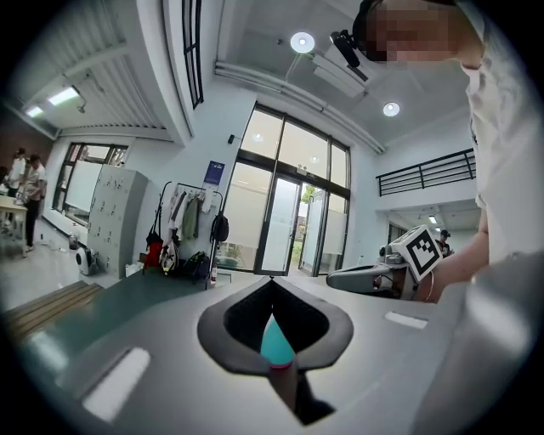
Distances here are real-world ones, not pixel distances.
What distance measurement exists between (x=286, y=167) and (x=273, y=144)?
67.5 centimetres

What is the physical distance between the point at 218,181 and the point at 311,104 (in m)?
3.248

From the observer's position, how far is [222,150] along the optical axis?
2.243 m

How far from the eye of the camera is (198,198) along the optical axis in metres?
1.731

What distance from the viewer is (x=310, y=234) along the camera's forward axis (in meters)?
3.496

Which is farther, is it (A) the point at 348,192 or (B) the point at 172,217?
(A) the point at 348,192

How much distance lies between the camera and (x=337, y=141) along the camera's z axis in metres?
3.715

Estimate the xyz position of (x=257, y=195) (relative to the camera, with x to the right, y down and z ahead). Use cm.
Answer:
(-32.4, -41.9, 274.9)

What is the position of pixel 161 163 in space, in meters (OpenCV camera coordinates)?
(-2.030, -0.954, 1.851)

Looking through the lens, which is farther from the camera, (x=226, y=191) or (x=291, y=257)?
(x=291, y=257)

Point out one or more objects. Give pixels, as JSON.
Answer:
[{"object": "teal bottle", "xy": [274, 340]}]

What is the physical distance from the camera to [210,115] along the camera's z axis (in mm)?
2170

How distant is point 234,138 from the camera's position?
7.657 feet

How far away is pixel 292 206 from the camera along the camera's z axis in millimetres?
3023

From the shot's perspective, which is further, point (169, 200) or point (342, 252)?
point (342, 252)

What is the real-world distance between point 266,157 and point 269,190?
0.777 meters

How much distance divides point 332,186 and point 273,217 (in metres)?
1.945

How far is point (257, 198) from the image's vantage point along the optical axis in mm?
2749
